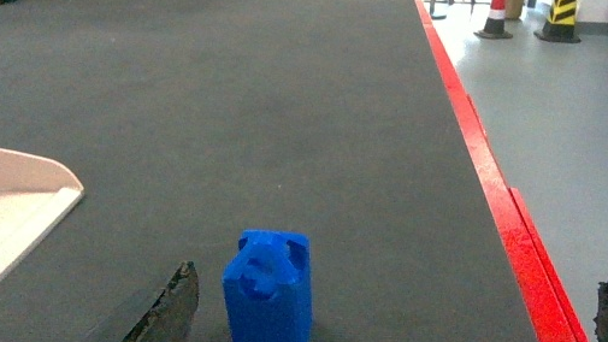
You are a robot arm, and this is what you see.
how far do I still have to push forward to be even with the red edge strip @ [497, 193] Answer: About 35.6 centimetres
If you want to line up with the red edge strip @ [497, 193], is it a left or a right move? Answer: Right
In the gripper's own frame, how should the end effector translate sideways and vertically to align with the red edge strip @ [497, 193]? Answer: 14.8 centimetres to the right / 22.7 centimetres down
